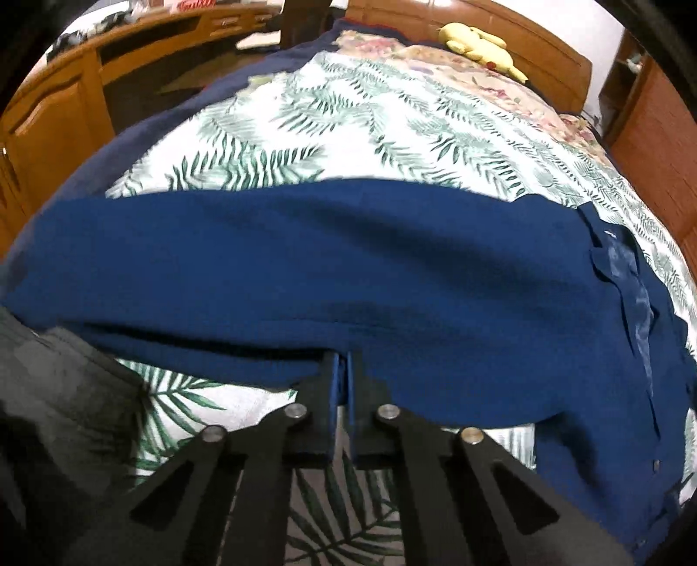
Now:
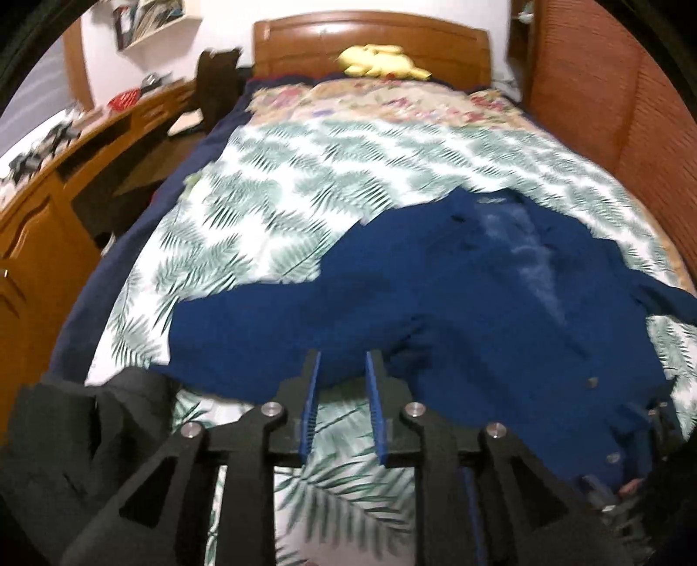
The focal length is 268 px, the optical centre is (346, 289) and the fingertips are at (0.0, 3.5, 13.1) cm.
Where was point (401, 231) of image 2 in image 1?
[552, 229]
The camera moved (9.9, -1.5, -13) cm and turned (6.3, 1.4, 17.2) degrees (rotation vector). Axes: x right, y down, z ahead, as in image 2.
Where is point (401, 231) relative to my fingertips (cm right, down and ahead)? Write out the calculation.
Same point in image 1: (552, 229)
Lens distortion: too large to triangulate
Depth ≈ 33.3 cm
Right of the camera ≈ 7.1 cm
Down from the camera ≈ -7.5 cm
From the fingertips = (right, down, depth) - fingertips = (7.1, -7.5, 33.3) - (0.0, 3.5, 13.1) = (7.1, -11.0, 20.2) cm
Between the fingers? no
